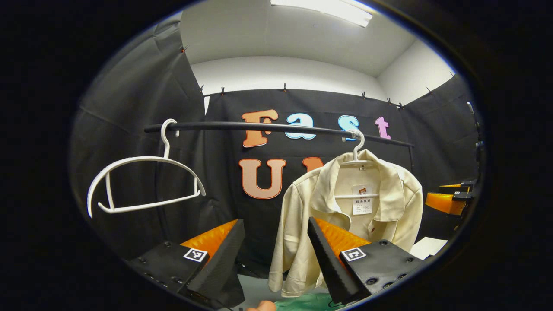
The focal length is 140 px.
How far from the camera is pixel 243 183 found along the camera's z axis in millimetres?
935

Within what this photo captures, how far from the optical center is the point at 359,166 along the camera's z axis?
12.29 inches

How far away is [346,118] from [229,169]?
104.0 centimetres

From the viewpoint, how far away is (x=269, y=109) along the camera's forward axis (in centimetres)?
104.7

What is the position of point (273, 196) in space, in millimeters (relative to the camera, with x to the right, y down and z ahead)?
(-17, 297, 907)

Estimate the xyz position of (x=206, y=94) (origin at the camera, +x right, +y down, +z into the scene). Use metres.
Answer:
(-0.685, -0.711, 1.116)

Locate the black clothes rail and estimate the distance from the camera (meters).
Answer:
(276, 126), 0.282 meters

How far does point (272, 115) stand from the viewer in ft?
3.344

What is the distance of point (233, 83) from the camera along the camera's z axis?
1647mm

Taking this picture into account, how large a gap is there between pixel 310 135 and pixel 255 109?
0.502 metres

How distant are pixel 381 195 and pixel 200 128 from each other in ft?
1.483

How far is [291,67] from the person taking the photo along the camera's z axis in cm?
177.3

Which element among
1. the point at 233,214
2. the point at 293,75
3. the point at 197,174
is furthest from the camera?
the point at 293,75

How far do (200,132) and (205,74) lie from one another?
1.665 m

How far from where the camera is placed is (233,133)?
986mm

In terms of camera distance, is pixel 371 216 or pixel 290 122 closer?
pixel 371 216

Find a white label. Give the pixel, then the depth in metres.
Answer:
(362,200), 0.287 metres

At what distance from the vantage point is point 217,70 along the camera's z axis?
1699 millimetres

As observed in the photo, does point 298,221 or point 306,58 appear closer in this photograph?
point 298,221

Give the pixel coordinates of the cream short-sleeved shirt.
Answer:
(349, 216)

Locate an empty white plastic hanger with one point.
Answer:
(144,181)
